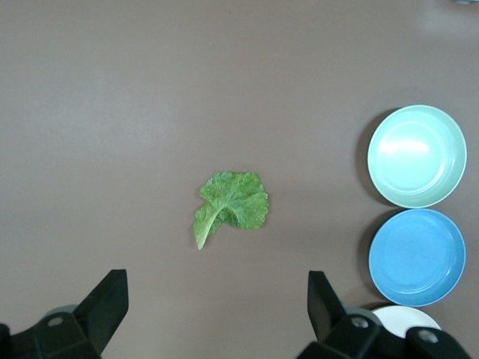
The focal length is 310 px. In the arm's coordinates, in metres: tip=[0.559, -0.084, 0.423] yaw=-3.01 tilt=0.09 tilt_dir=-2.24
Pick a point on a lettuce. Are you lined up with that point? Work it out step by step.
Lettuce: pixel (230, 205)
Where the gripper would land: (218, 199)
Offset right in the picture ≈ 0.023 m
Offset up in the picture ≈ -0.011 m
Picture right, in the arm's axes = (cos(yaw), sin(yaw)) = (cos(-3.01), sin(-3.01)) = (-0.991, -0.131)
Picture up, in the arm's axes = (-sin(yaw), cos(yaw)) = (0.131, -0.991)
Move = offset right × picture right + offset up × picture up = 0.023 × (-0.991, -0.131) + (-0.011) × (0.131, -0.991) = (-0.024, 0.008) m
Target = tip + move = (0.559, -0.084) + (-0.024, 0.008) = (0.535, -0.076) m
Length of the move = √((-0.024)² + 0.008²) = 0.025 m
Lined up (within 0.02 m)? 0.025 ≥ 0.02, so no
